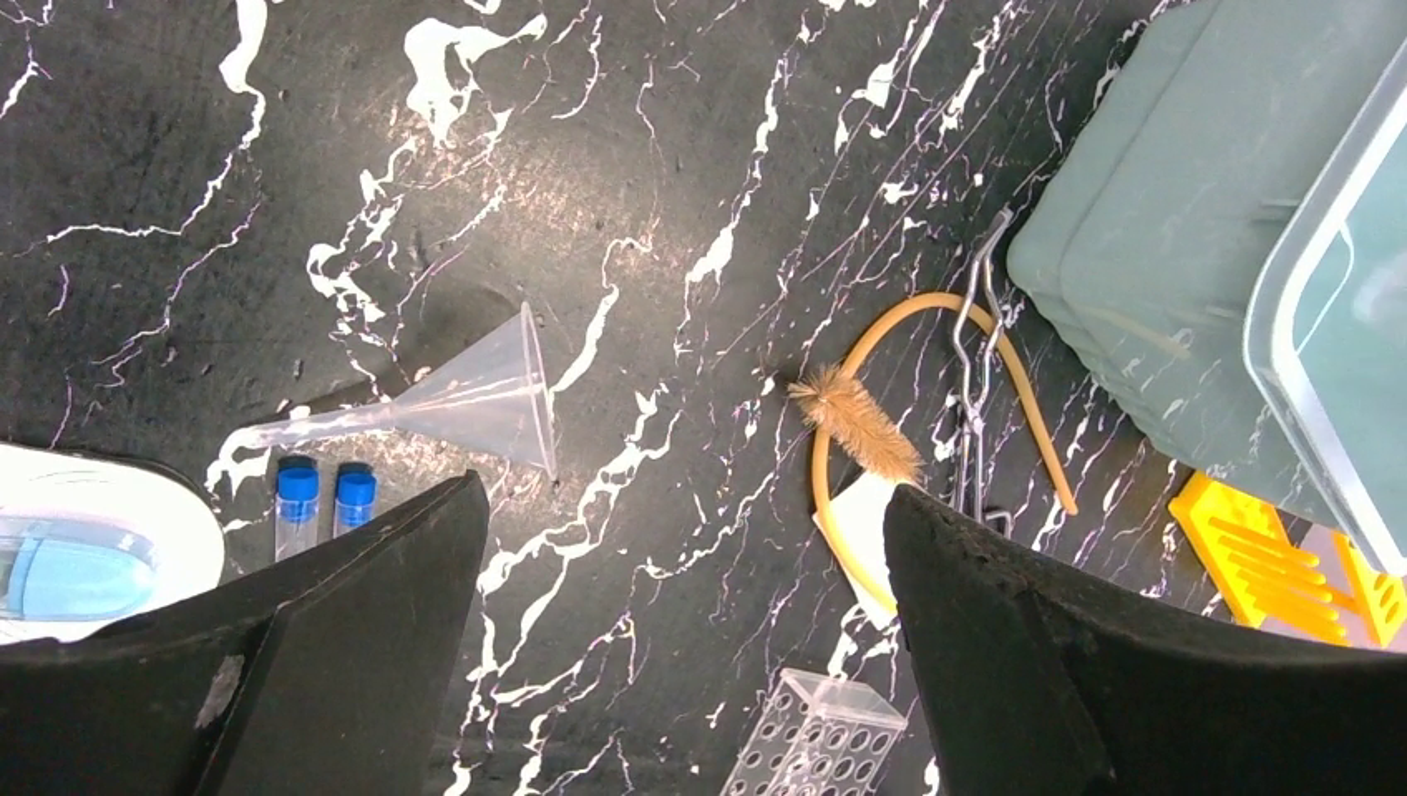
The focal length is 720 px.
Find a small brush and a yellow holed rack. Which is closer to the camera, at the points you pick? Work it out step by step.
Small brush: at (842, 410), depth ≈ 32.8 cm
Yellow holed rack: at (1268, 576), depth ≈ 57.4 cm
Depths: 32.8 < 57.4
Closer to the camera: small brush
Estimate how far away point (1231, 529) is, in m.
0.551
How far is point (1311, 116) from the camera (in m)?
0.269
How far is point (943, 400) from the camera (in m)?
0.396
